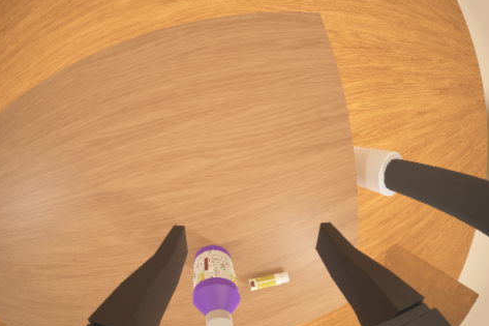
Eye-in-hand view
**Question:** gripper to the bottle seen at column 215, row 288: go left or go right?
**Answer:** left

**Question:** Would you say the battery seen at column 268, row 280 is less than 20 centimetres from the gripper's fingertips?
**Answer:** no

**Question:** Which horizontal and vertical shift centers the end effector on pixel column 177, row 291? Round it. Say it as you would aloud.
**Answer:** twelve centimetres to the left, twenty-three centimetres down

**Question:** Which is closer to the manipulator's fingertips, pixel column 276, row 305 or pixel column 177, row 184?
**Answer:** pixel column 177, row 184

